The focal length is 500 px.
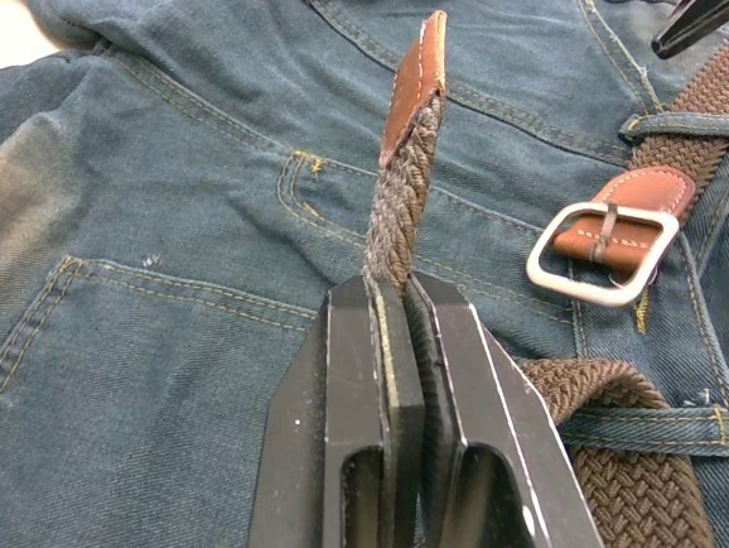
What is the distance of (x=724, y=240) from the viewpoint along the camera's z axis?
19.1 cm

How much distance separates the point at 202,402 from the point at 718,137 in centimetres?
24.1

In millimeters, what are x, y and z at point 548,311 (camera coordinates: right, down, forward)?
(71, 14, 194)

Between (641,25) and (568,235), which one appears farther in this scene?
(641,25)

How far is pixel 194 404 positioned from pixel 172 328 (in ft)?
0.112

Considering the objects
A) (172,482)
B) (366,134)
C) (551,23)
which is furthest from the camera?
(551,23)

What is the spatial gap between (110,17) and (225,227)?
128 mm

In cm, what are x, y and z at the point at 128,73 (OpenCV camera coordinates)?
(-12.4, -10.5, 26.0)

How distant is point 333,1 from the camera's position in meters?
0.291

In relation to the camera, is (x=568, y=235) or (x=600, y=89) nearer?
(x=568, y=235)

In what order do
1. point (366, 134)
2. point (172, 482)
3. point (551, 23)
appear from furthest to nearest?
point (551, 23) > point (366, 134) > point (172, 482)

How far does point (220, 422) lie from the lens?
18.1 cm

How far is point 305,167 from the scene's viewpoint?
243 millimetres

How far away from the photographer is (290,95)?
0.268 m

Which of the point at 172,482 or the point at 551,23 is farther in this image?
the point at 551,23

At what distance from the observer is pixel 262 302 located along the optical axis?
20.5cm

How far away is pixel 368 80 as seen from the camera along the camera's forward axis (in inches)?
10.72

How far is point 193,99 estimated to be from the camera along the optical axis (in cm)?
26.4

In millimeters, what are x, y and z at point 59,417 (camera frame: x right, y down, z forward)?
(-113, 53, 186)

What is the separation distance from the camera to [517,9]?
1.027ft

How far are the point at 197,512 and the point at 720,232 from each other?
0.718 feet

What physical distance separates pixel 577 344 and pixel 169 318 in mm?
160

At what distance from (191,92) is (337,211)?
0.112m
